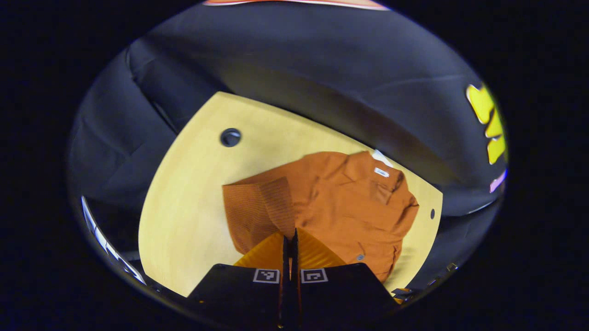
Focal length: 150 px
### Tell me how far into the scene pixel (252, 94) sits, measured from the camera.
A) 34 centimeters
B) 61 centimeters
A) 34 centimeters

### Checking: how far is pixel (230, 154) from my camera right now?
A) 32 centimeters
B) 110 centimeters
C) 73 centimeters
D) 49 centimeters
A) 32 centimeters

### Which would the camera see as farther away: pixel (353, 97) or pixel (319, 181)?
A) pixel (319, 181)
B) pixel (353, 97)
A) pixel (319, 181)

### how far apart pixel (325, 210) and pixel (353, 97)
A) 28 centimeters
B) 13 centimeters
A) 28 centimeters

### What's the z-distance of pixel (325, 210) from the camera?
A) 69 centimeters
B) 32 centimeters
C) 148 centimeters
B) 32 centimeters

